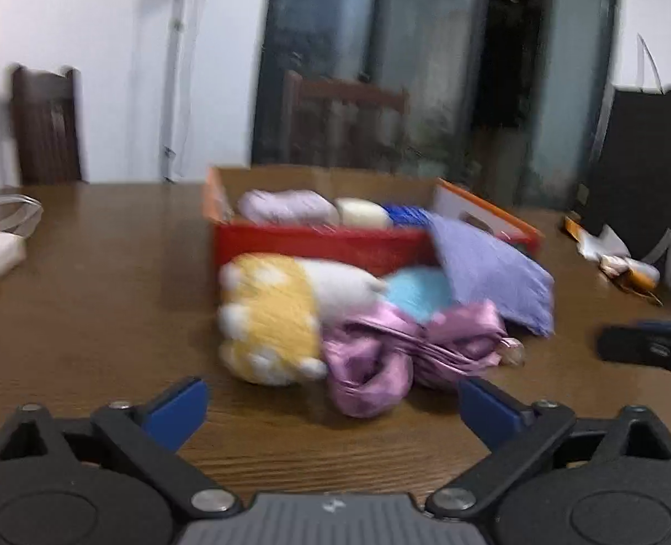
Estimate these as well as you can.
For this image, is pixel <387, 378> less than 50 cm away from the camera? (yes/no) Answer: Yes.
